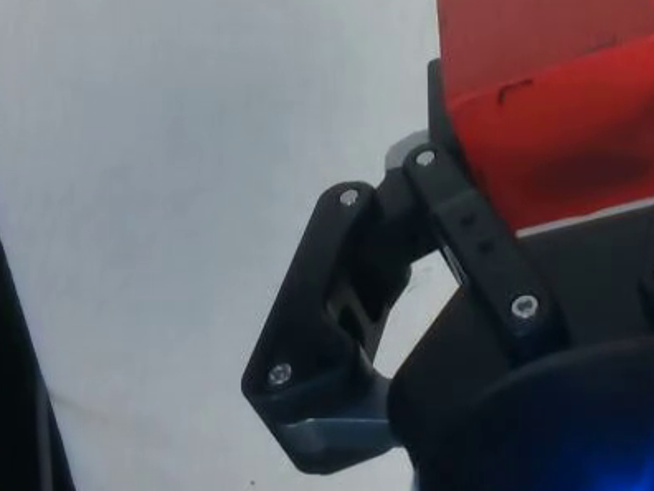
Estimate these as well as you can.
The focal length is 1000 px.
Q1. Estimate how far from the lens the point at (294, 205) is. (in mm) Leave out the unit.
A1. 535

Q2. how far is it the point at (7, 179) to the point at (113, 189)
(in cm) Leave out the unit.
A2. 5.4

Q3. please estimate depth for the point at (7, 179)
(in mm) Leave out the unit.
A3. 538

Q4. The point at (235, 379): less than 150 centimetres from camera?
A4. Yes

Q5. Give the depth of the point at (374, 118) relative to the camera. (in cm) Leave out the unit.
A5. 49.4

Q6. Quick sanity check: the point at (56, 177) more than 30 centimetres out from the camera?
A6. Yes

